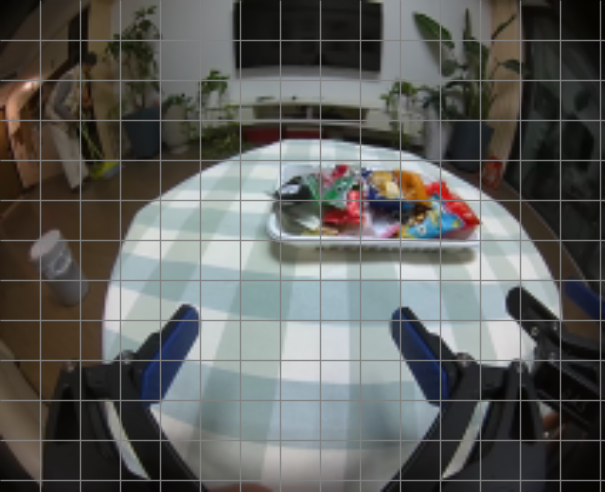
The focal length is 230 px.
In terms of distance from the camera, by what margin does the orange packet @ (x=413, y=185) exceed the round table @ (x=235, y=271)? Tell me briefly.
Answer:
Roughly 0.037 m farther from the camera.
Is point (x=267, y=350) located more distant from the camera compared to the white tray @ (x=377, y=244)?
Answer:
no
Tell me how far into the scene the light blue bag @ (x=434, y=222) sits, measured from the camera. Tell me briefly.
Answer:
The depth is 0.244 m.
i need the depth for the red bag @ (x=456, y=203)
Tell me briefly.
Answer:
About 0.265 m.
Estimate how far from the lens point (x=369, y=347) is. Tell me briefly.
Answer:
Approximately 0.176 m.
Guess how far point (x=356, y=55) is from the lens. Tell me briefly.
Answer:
It's about 1.599 m away.
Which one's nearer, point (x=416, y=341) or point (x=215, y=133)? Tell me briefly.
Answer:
Closer: point (x=416, y=341)
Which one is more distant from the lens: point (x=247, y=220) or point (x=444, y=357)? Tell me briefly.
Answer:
Point (x=247, y=220) is deeper.
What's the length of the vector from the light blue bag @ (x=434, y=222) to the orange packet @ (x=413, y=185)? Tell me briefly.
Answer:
Just about 0.063 m.
